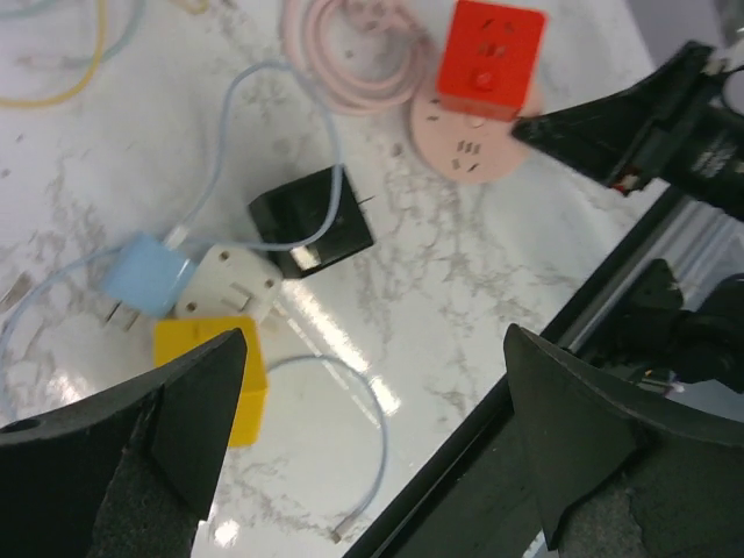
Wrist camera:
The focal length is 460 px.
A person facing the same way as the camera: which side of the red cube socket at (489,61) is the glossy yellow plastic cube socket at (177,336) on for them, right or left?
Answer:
left
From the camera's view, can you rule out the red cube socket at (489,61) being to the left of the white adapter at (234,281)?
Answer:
yes
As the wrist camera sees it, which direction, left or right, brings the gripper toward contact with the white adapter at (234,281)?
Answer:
left
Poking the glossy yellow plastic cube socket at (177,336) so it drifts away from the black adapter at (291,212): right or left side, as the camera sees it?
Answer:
right
